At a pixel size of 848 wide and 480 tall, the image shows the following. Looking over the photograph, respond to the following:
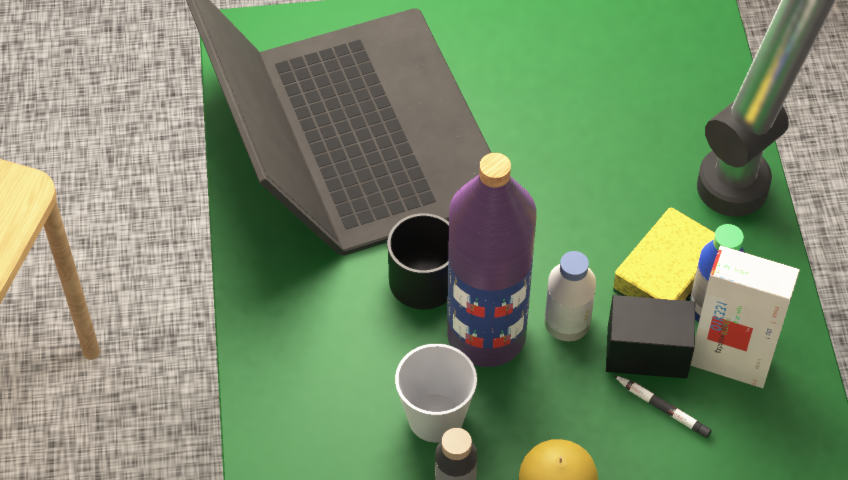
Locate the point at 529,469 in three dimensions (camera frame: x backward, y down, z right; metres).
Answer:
(-1.839, 0.234, 0.107)

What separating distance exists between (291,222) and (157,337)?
0.941 metres

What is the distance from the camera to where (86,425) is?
2876mm

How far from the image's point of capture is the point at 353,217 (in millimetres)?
2077

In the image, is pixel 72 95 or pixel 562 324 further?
pixel 72 95

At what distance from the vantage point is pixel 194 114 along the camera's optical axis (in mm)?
3231

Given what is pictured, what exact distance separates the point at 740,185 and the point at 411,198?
1.241 feet

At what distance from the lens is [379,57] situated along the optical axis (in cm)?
221.4

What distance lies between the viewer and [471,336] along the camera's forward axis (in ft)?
6.345

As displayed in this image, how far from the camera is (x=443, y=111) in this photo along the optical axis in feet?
7.106

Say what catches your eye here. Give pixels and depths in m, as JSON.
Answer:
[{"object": "box", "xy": [742, 316], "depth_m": 1.869}, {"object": "laptop", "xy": [349, 122], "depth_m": 2.157}]

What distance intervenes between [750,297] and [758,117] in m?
0.226

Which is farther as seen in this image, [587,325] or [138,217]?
[138,217]

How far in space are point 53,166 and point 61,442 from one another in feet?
1.805

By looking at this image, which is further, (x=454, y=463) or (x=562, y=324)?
(x=562, y=324)

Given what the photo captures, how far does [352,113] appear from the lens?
7.098 feet

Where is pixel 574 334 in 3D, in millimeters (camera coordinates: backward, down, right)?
(-1987, 104, 166)

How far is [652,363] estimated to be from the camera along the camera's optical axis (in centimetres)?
195.1
